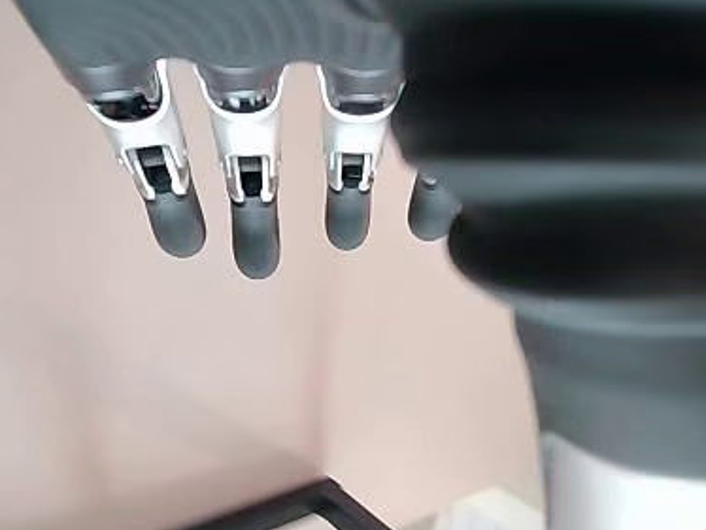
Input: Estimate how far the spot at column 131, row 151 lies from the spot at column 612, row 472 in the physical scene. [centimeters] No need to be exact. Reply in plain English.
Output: The vector from the spot at column 612, row 472 to the spot at column 131, row 151 has a length of 12 centimeters.
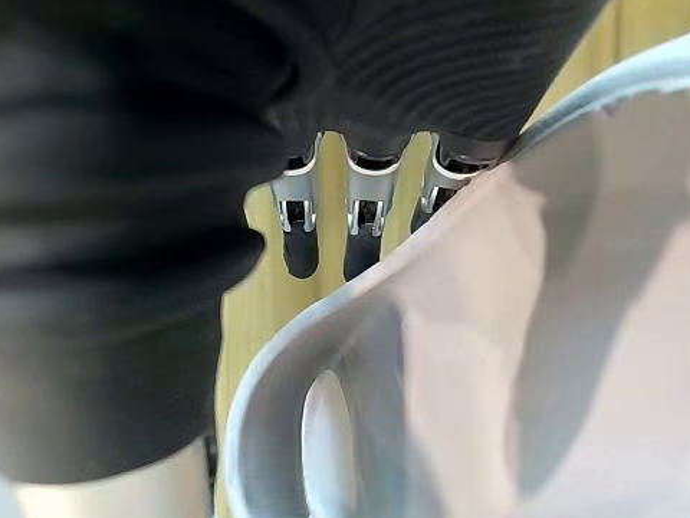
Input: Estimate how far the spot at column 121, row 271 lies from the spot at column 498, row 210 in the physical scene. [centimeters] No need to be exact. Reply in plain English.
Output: The vector from the spot at column 498, row 210 to the spot at column 121, row 271 has a length of 10 centimeters.
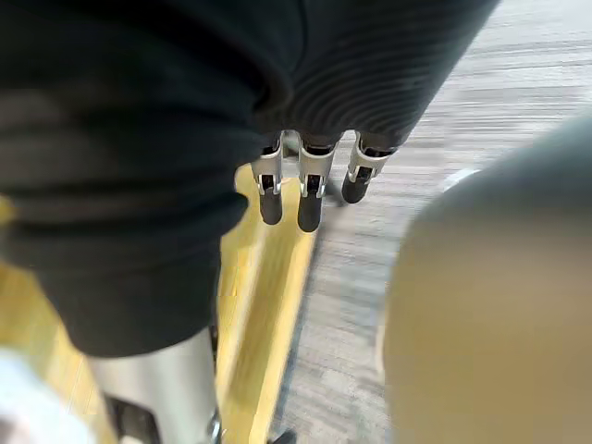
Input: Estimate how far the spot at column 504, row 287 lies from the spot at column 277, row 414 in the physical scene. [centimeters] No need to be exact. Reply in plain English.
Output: The vector from the spot at column 277, row 414 to the spot at column 504, row 287 has a length of 60 centimeters.
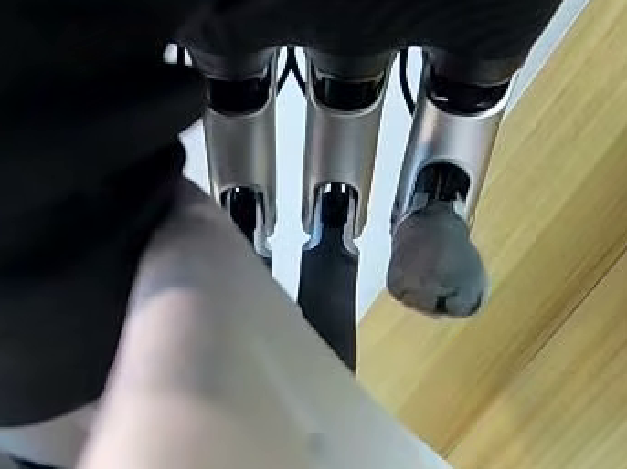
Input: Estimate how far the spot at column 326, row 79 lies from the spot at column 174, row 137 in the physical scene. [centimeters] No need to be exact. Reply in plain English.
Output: The vector from the spot at column 174, row 137 to the spot at column 326, row 79 has a length of 6 centimeters.
